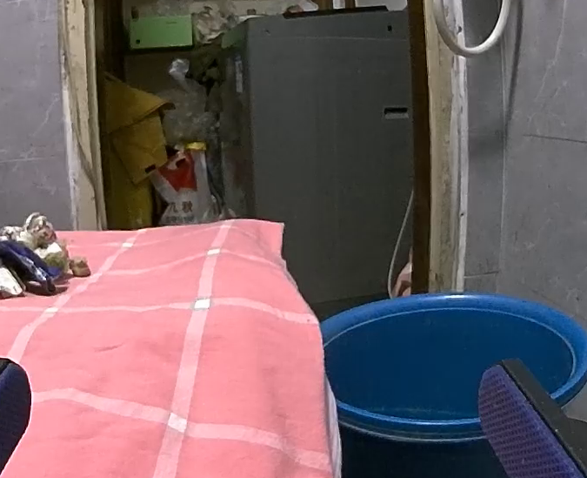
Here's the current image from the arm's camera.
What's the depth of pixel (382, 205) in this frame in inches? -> 56.3
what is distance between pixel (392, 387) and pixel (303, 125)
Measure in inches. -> 34.6
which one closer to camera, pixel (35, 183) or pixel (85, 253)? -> pixel (85, 253)
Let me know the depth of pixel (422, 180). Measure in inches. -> 44.9
